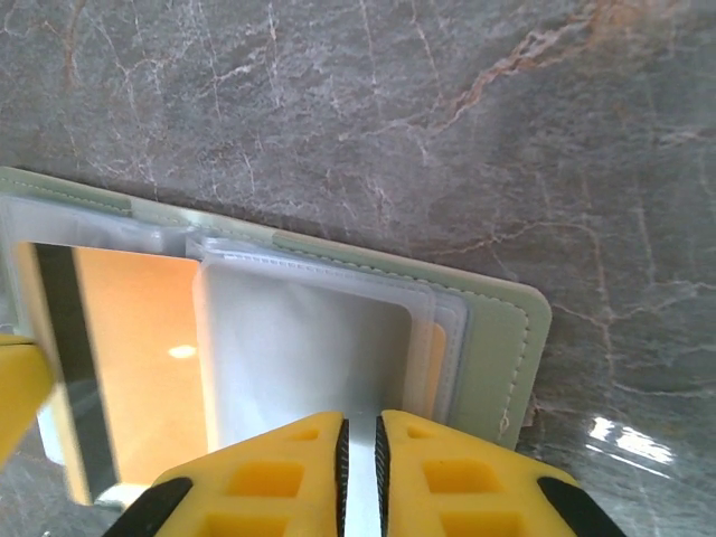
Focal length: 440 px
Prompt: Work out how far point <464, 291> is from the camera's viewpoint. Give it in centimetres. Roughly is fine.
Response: ~8cm

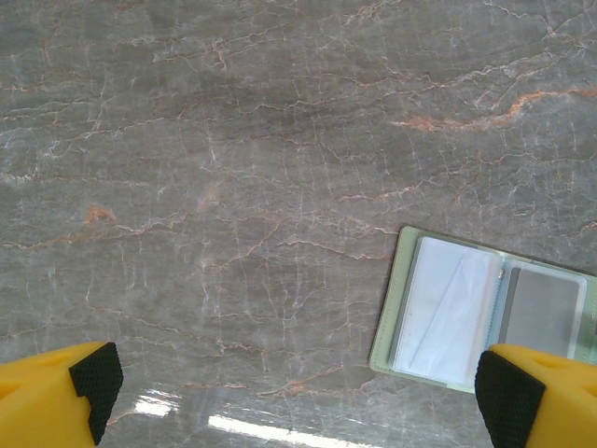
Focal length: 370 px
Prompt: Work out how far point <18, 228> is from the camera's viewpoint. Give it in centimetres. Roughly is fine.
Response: ~24cm

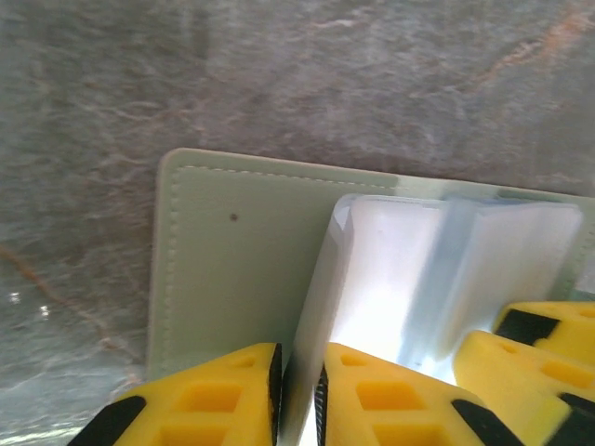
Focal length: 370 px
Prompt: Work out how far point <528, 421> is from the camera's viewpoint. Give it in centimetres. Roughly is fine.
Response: ~8cm

